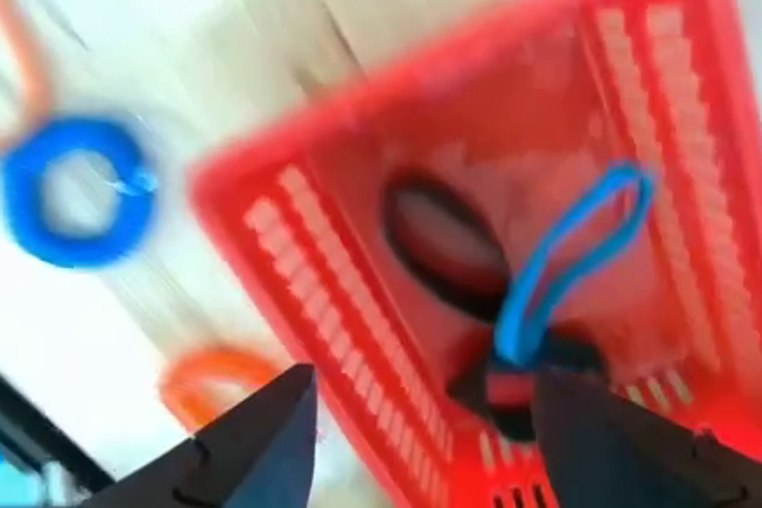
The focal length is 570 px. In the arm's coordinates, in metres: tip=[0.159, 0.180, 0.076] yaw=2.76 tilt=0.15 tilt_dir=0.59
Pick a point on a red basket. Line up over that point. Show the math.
Red basket: pixel (594, 76)
Spot straight below the gripper: (435, 232)
Gap right in the image ≈ 0.042 m
Gap up in the image ≈ 0.047 m
Image right, in the arm's axes = (cos(yaw), sin(yaw)) = (cos(2.76), sin(2.76)) = (-0.928, 0.372)
Image up, in the arm's axes = (-sin(yaw), cos(yaw)) = (-0.372, -0.928)
Move = gap right × image right + gap up × image up = 0.042 × (-0.928, 0.372) + 0.047 × (-0.372, -0.928) = (-0.056, -0.028) m
Target = tip + move = (0.159, 0.180) + (-0.056, -0.028) = (0.103, 0.152) m
Distance to move = √((-0.056)² + (-0.028)²) = 0.063 m
Lined up before moving (within 0.02 m)? 0.063 ≥ 0.02, so no
